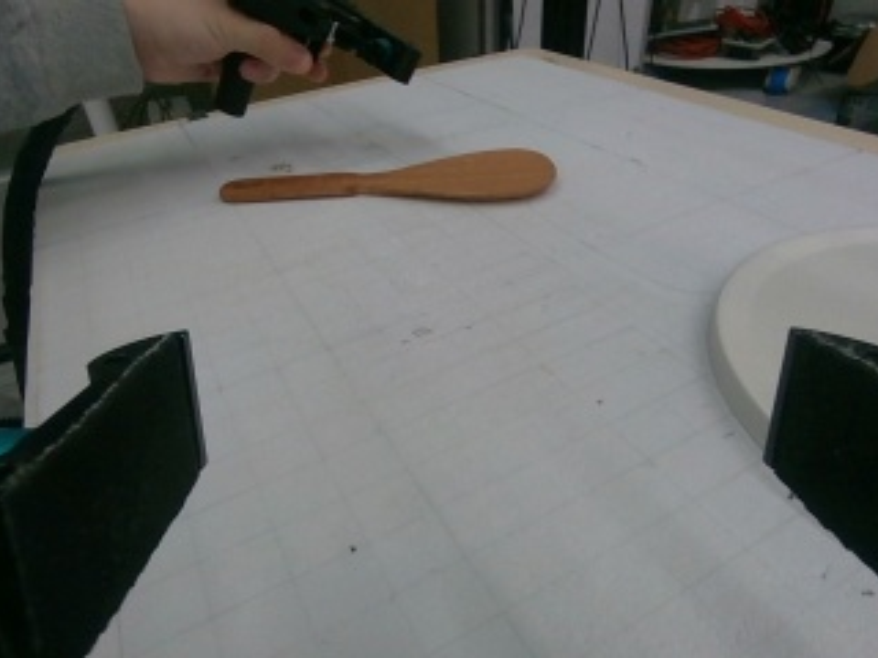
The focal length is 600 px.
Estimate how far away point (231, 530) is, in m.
0.189
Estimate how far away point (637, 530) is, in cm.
17.8
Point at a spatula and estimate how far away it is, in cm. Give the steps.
Location: (503, 174)
Edge pixels: (220, 196), (554, 170)
Apparent span = sqrt((554 - 220)^2 + (196 - 170)^2) = 335 px
Real span: about 22.0 cm
Distance = focal length * real span / apparent span = 600 * 22.0 / 335 = 39.4 cm
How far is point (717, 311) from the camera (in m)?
0.244
